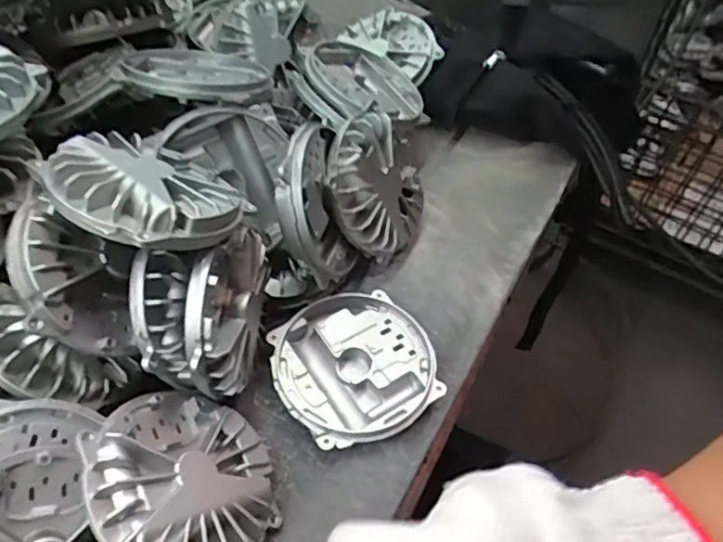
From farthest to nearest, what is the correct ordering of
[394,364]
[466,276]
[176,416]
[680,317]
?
[680,317]
[466,276]
[394,364]
[176,416]

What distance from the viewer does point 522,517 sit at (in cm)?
23.8

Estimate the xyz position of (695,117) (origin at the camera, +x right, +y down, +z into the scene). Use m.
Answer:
(0.683, -0.314, 1.283)

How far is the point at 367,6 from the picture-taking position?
0.745 m

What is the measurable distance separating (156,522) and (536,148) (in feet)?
1.565

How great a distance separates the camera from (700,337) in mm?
1494

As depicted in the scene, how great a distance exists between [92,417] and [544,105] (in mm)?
466

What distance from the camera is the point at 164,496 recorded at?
32.9 centimetres

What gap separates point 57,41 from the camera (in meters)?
0.505

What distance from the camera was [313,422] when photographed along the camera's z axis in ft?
1.330

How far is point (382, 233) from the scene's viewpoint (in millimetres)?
474

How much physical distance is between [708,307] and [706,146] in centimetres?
42.1

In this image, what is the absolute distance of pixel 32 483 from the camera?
328 mm

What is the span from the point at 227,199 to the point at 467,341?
0.215 m

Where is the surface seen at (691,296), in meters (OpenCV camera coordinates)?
(0.790, 0.061, 1.501)

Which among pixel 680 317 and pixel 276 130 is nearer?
pixel 276 130

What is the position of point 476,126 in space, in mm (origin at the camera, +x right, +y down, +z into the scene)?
(112, -140, 610)

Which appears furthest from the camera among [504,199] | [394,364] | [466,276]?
[504,199]

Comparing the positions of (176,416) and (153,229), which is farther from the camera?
(176,416)

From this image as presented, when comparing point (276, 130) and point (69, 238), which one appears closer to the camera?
point (69, 238)

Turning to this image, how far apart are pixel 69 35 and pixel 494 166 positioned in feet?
1.250

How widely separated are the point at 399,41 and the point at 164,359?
1.389ft

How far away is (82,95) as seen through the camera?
0.479 m
